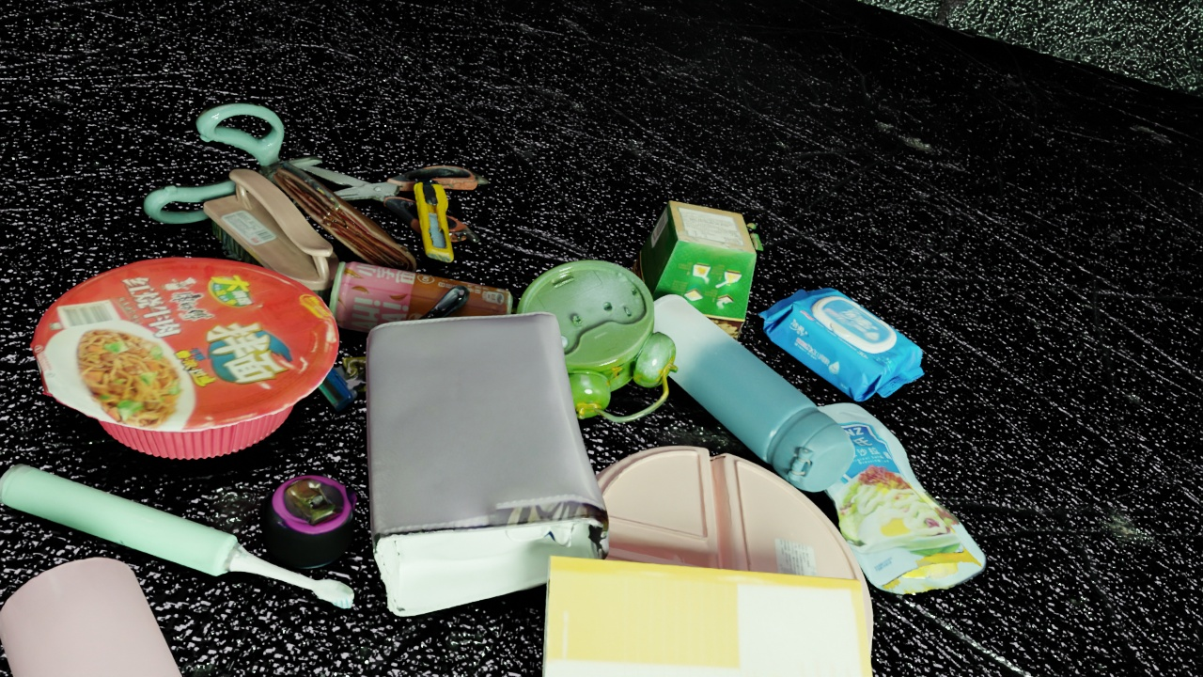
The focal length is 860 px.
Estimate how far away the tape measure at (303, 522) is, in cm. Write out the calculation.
Edge pixels: (309, 475), (309, 569)
Real span across the line of sight ~ 6.0 cm
Apparent span = 569 - 475 = 94 px
Depth = focal length * real span / apparent span = 860 * 6.0 / 94 = 54.9 cm
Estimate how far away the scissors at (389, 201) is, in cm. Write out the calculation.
Edge pixels: (291, 159), (475, 189)
Real span across the line of sight ~ 19.9 cm
Apparent span = sqrt((475 - 291)**2 + (189 - 159)**2) = 186 px
Depth = focal length * real span / apparent span = 860 * 19.9 / 186 = 92.0 cm
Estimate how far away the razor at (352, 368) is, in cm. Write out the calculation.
Edge pixels: (327, 400), (460, 284)
Real span across the line of sight ~ 14.1 cm
Apparent span = sqrt((460 - 327)**2 + (400 - 284)**2) = 176 px
Depth = focal length * real span / apparent span = 860 * 14.1 / 176 = 68.9 cm
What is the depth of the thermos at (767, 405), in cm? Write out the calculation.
Edge pixels: (654, 311), (845, 473)
Real span across the line of sight ~ 21.2 cm
Apparent span = sqrt((845 - 654)**2 + (473 - 311)**2) = 250 px
Depth = focal length * real span / apparent span = 860 * 21.2 / 250 = 72.9 cm
